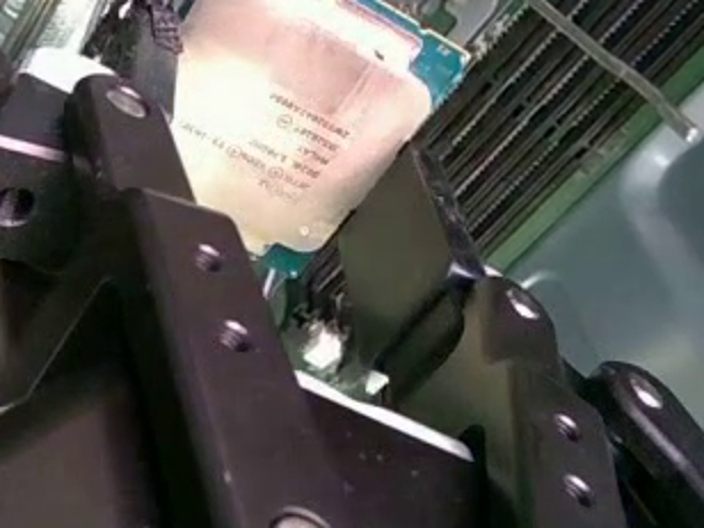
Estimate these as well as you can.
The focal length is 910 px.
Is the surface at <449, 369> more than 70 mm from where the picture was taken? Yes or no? Yes
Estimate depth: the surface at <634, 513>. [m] ~0.115 m
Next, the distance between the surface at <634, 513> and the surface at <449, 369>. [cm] ~2.6 cm
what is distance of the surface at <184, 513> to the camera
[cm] ~6.6 cm
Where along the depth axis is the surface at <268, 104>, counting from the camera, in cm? ~14.4 cm
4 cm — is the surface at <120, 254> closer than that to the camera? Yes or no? No
